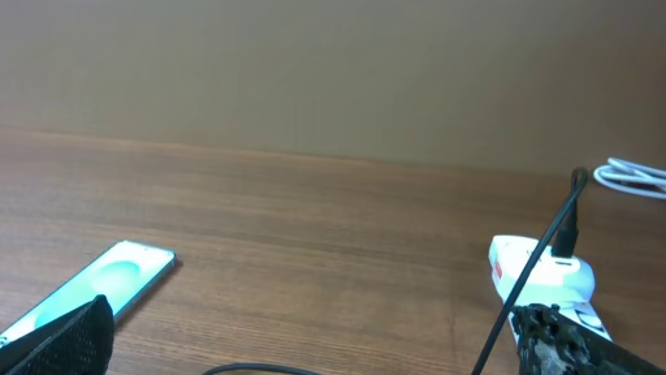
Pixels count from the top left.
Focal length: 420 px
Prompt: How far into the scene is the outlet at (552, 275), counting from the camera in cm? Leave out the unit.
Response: 33.0

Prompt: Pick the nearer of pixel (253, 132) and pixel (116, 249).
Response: pixel (116, 249)

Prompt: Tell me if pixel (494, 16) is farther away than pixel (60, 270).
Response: Yes

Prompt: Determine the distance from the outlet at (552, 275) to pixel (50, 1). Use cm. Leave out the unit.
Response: 71.2

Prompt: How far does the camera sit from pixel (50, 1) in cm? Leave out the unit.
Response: 57.9

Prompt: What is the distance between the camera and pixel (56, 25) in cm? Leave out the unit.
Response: 59.4

